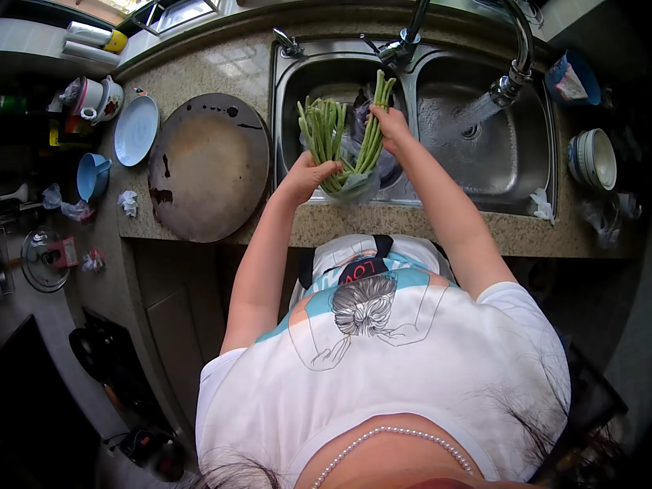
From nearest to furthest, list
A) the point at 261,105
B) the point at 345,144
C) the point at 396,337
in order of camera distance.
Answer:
the point at 396,337, the point at 261,105, the point at 345,144

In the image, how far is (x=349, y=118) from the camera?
0.638 m

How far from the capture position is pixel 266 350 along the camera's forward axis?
0.729 feet

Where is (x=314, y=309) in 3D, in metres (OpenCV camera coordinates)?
(-0.011, 0.064, 0.241)

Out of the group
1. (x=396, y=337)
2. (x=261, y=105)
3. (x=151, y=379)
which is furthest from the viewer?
(x=151, y=379)

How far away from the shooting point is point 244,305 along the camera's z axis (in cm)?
37.2

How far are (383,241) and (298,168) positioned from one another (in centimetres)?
19.0

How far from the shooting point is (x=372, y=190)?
20.78 inches

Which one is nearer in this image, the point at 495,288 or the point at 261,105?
the point at 495,288

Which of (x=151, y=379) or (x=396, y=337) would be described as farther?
(x=151, y=379)

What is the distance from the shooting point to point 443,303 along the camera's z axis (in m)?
0.205

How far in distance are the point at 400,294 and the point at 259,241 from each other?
25.3cm

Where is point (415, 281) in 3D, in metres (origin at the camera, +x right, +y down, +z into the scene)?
(0.087, 0.036, 0.233)

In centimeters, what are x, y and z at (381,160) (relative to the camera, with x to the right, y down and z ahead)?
(14.0, -20.6, 59.1)

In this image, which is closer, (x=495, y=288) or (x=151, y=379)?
(x=495, y=288)

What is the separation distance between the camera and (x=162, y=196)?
21.79 inches

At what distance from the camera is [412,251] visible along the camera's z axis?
0.409 meters

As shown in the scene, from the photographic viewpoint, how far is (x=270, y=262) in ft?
1.315

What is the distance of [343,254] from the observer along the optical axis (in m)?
0.425

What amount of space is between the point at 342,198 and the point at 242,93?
361mm

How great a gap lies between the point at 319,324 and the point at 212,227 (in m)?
0.431

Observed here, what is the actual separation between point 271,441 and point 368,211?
18.43 inches

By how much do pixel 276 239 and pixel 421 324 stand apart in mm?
271
